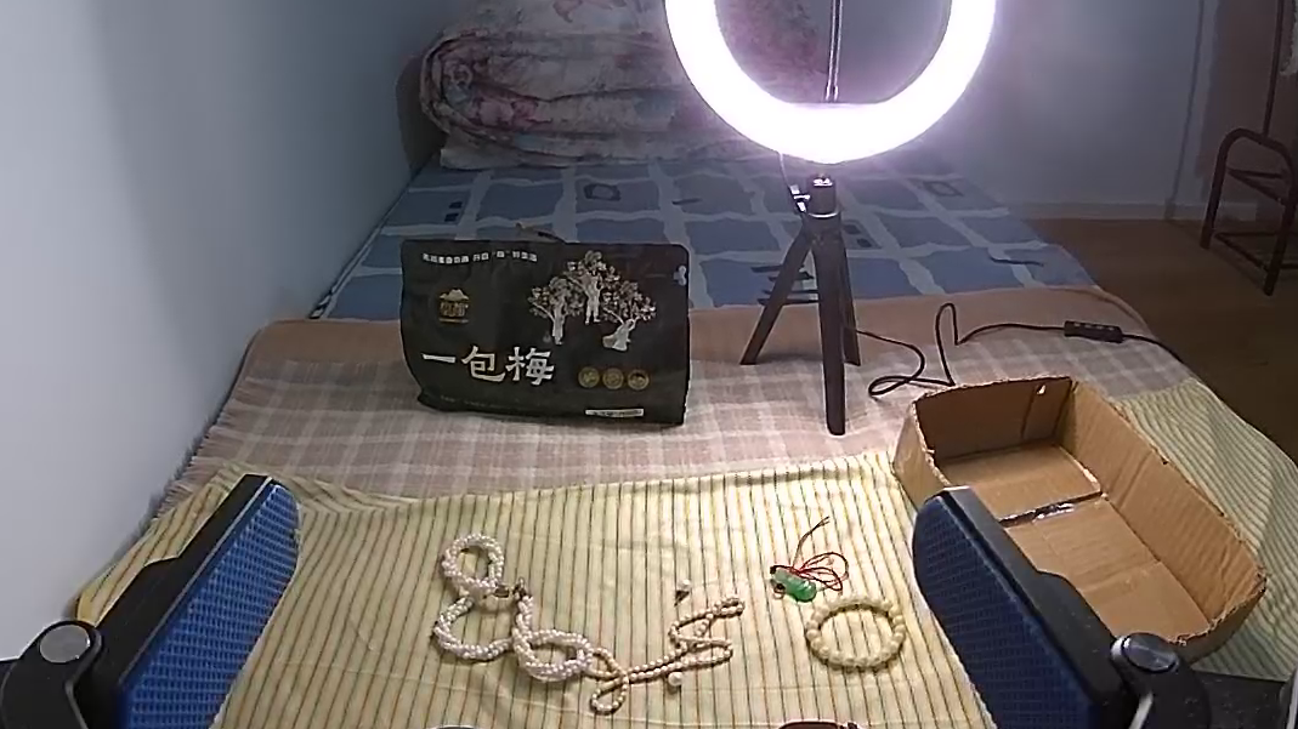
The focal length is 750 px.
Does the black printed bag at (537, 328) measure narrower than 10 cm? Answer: No
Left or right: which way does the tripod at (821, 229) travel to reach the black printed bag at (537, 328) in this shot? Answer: Left
